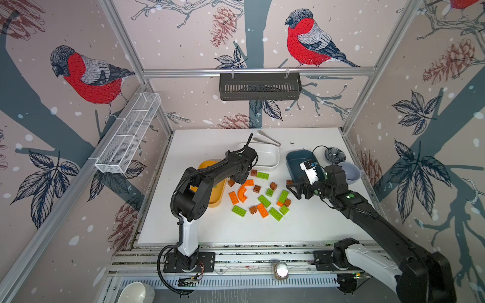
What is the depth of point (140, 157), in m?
0.971
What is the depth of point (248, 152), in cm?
79.4
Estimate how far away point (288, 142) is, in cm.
118.5
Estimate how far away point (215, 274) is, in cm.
72.7
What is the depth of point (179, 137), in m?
1.232
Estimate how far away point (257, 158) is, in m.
0.829
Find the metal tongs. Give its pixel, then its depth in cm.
(265, 138), 121.4 cm
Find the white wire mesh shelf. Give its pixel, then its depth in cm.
(127, 132), 80.6 cm
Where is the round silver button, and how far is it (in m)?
(281, 269), 0.635 m
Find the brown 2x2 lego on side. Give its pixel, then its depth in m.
(272, 186), 0.951 m
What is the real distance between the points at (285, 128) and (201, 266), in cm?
90.8
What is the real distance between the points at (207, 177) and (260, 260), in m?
0.477
